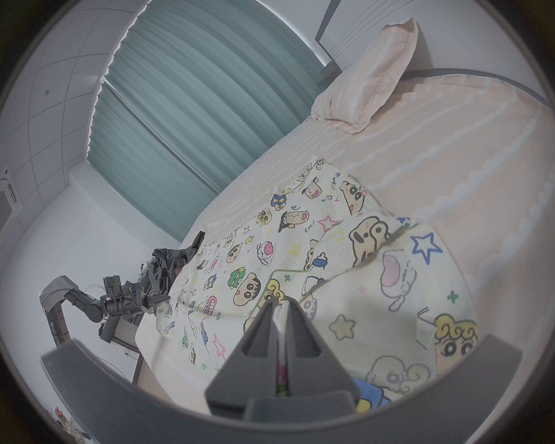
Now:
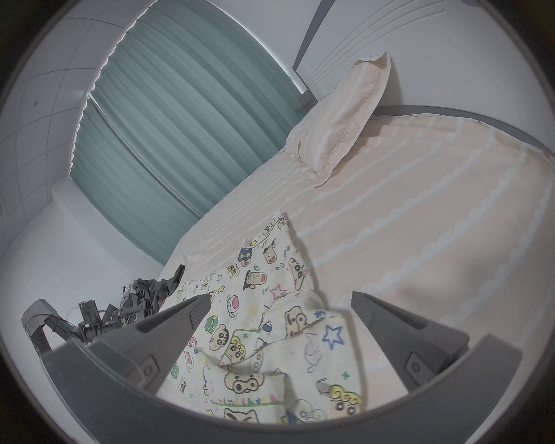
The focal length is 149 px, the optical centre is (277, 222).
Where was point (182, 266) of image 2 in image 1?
[202, 233]
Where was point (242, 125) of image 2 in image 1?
[263, 97]
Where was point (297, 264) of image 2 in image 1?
[352, 186]
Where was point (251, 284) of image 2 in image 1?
[290, 223]
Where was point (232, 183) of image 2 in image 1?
[252, 158]
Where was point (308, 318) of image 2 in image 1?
[389, 226]
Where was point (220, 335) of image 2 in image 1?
[249, 286]
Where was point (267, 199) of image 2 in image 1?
[297, 155]
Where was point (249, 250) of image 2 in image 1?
[282, 196]
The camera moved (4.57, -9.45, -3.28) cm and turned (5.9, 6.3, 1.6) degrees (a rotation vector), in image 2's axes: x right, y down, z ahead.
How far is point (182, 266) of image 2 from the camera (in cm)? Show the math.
Same point in image 1: (202, 233)
Lens distortion: too large to triangulate
Estimated depth ≈ 68.3 cm
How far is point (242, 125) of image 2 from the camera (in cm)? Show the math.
Same point in image 1: (263, 97)
Lens distortion: too large to triangulate
Estimated depth ≈ 126.8 cm
